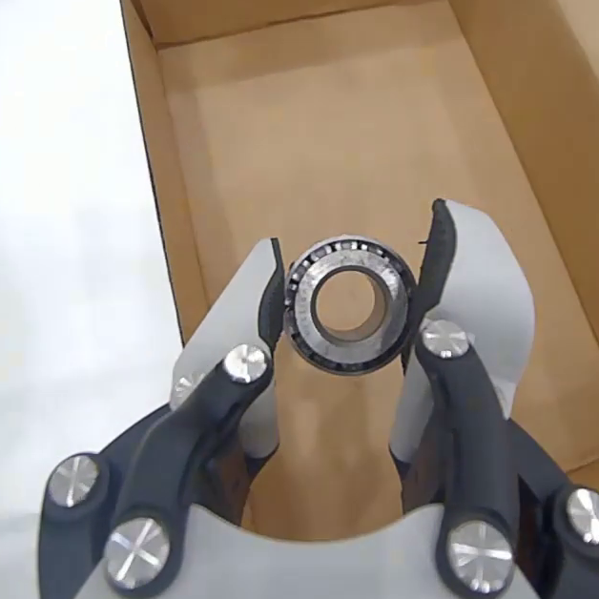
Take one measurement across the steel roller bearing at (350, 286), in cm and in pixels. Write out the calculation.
True span ≈ 3.6 cm
Endpoints: (350, 236), (350, 374)
Apparent span = 374 - 236 = 138 px
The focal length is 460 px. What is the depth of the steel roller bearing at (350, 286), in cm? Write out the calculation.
Distance from the camera = focal length * true span / apparent span = 460 * 3.6 / 138 = 12.0 cm
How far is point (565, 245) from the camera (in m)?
0.252
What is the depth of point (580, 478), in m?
0.208
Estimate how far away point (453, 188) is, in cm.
26.7
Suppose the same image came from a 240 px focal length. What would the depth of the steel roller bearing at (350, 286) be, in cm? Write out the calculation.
Distance from the camera = focal length * true span / apparent span = 240 * 3.6 / 138 = 6.3 cm
